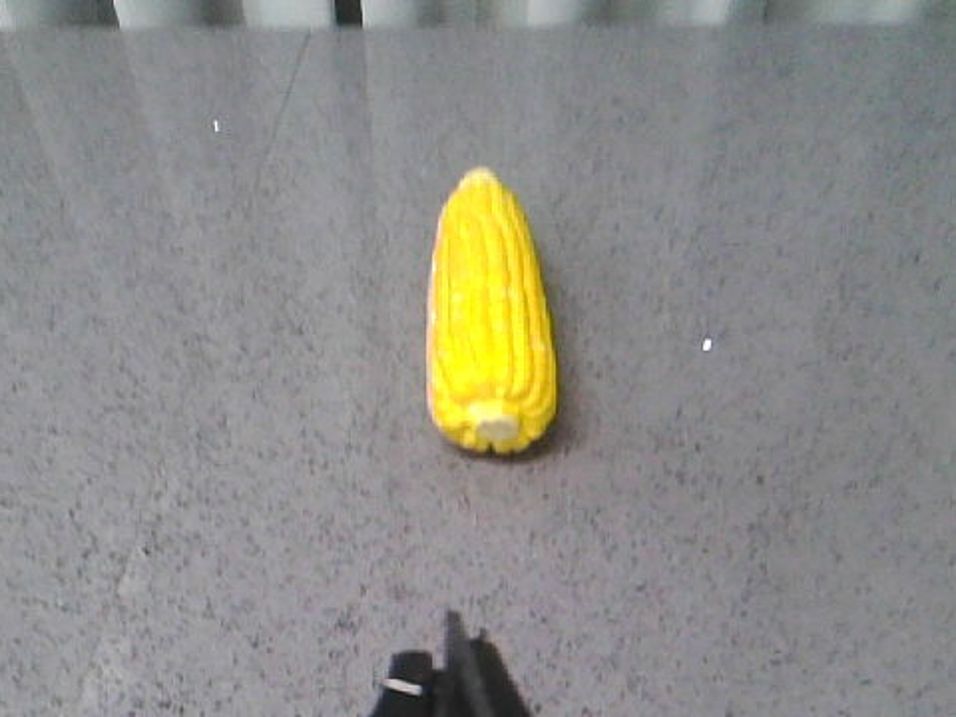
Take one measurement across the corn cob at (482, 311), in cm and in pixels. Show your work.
True span ≈ 5.0 cm
Edges: (427, 311), (550, 311)
Span in the image = 550 - 427 = 123 px
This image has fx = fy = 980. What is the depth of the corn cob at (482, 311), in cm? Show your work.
Depth = focal length · true span / span in the image = 980 · 5.0 / 123 = 39.8 cm
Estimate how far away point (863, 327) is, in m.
0.44
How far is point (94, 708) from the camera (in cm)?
32.1
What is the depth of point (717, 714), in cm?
31.3
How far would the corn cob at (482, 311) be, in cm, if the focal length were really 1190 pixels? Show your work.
Depth = focal length · true span / span in the image = 1190 · 5.0 / 123 = 48.4 cm
